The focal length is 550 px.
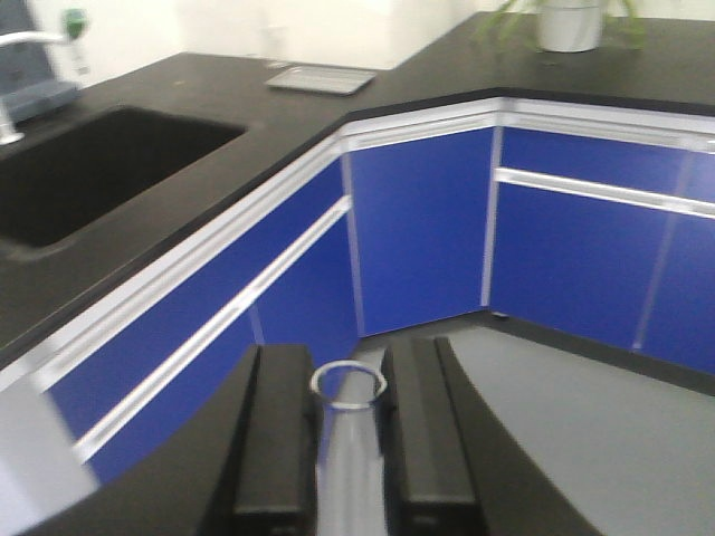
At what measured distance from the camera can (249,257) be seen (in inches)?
39.84

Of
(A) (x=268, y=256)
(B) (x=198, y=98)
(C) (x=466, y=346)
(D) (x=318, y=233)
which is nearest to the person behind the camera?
(A) (x=268, y=256)

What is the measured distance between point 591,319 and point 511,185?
42.8 centimetres

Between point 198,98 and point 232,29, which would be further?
point 232,29

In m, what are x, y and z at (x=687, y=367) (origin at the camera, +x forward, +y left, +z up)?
(1.394, -0.859, -0.311)

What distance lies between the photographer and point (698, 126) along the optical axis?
1085 mm

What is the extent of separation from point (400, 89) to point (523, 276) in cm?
61.4

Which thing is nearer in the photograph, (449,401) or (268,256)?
(449,401)

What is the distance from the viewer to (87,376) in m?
0.747

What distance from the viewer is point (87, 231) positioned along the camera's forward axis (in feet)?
2.672

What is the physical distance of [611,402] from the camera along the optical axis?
4.589 ft

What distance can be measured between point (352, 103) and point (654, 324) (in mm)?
922

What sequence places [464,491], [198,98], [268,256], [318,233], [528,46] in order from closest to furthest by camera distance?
1. [464,491]
2. [268,256]
3. [318,233]
4. [198,98]
5. [528,46]

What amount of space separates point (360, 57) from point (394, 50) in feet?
0.300

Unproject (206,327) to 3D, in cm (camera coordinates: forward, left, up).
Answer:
(94.4, 23.8, -14.3)

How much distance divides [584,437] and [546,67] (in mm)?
884

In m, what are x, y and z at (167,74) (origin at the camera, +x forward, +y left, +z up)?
(1.490, 0.480, 0.459)

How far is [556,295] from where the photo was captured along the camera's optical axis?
1474mm

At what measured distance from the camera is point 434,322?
5.444ft

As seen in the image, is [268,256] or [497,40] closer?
[268,256]

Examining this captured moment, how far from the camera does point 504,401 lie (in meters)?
1.430

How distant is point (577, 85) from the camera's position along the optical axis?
1.190 metres

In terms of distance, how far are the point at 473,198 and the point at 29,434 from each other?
42.07 inches
